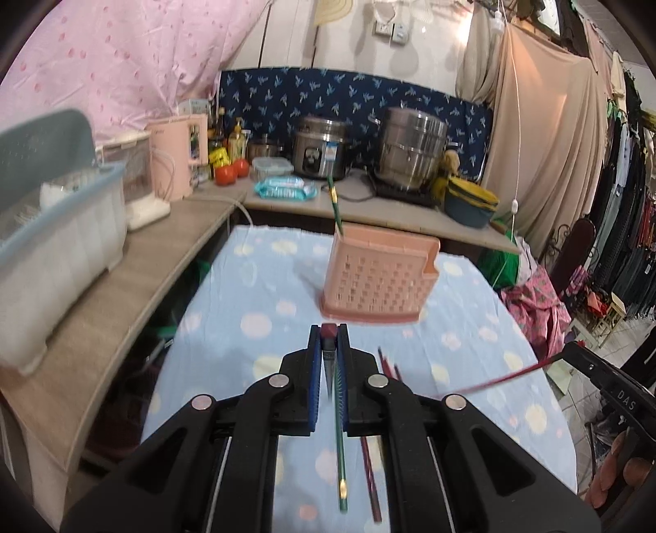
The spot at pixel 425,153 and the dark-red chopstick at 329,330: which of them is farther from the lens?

the spot at pixel 425,153

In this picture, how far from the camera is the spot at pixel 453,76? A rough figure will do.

994 mm

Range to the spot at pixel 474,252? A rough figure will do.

947 mm

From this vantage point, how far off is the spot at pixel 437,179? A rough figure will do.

1056 mm

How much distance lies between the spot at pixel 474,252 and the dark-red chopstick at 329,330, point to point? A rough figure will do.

1040 mm

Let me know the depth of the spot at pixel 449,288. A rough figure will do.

554 mm

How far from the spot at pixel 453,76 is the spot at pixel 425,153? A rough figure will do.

739 mm

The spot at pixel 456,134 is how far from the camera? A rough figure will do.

1060 mm

